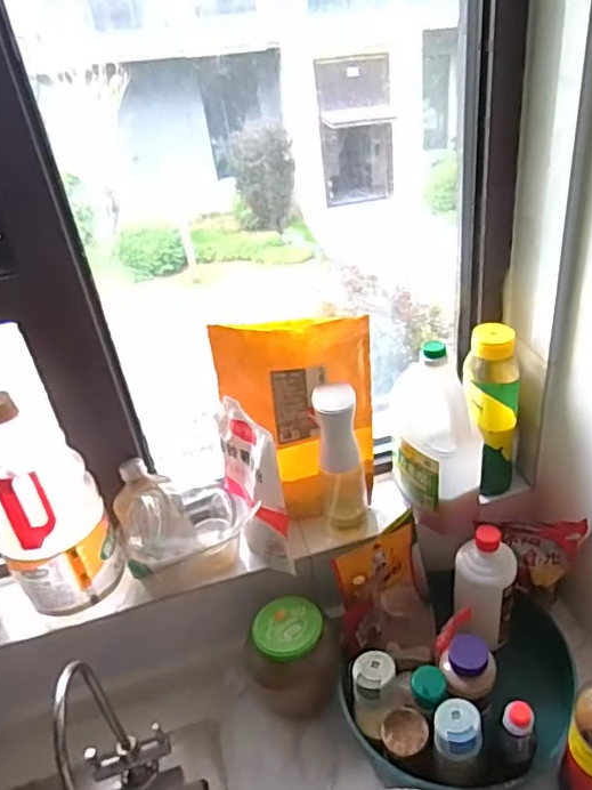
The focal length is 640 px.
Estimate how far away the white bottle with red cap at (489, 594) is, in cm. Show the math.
Endpoints: (492, 525), (475, 635)
Actual size ≈ 14.0 cm
Apparent size = √((492 - 475)² + (635 - 525)²) = 111 px
Distance from the camera = focal length × actual size / apparent size = 640 × 14.0 / 111 = 80.7 cm
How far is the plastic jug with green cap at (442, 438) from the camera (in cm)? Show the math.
Endpoints: (431, 339), (443, 534)
Actual size ≈ 25.1 cm
Apparent size = √((443 - 431)² + (534 - 339)²) = 195 px
Distance from the camera = focal length × actual size / apparent size = 640 × 25.1 / 195 = 82.4 cm
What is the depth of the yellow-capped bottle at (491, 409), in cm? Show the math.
Endpoints: (491, 322), (491, 496)
Actual size ≈ 23.3 cm
Apparent size = 496 - 322 = 174 px
Distance from the camera = focal length × actual size / apparent size = 640 × 23.3 / 174 = 85.7 cm
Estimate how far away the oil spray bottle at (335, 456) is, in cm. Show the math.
Endpoints: (331, 383), (350, 531)
Actual size ≈ 18.5 cm
Apparent size = √((350 - 331)² + (531 - 383)²) = 149 px
Distance from the camera = focal length × actual size / apparent size = 640 × 18.5 / 149 = 79.5 cm
